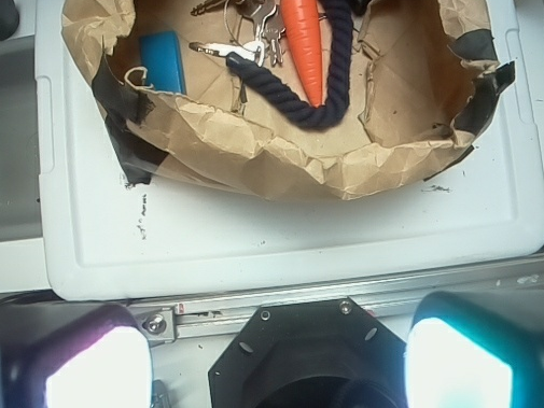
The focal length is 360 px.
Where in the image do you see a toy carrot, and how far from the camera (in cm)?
(305,30), 26.7 cm

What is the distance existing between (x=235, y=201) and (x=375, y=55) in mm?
165

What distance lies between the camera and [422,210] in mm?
287

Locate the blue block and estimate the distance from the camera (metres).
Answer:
[164, 62], 0.276 metres

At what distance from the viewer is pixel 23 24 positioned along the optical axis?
29.5 cm

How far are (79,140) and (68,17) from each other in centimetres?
12.2

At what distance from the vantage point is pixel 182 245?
0.29 metres

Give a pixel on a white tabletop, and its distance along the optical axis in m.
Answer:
(295, 233), 0.286 m

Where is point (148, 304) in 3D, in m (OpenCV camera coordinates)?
(-0.100, 0.081, 0.284)

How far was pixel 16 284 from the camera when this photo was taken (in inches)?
11.31

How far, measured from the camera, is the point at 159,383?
0.27m

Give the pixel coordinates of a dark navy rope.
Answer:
[319,116]

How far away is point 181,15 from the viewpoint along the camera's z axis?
0.961 ft

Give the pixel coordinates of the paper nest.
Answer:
(263, 158)

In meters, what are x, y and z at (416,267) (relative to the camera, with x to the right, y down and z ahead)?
(0.116, 0.051, 0.286)

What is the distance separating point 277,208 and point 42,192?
19.6 cm

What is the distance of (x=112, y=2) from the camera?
0.19 metres

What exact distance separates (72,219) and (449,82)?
321mm

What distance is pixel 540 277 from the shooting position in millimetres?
285
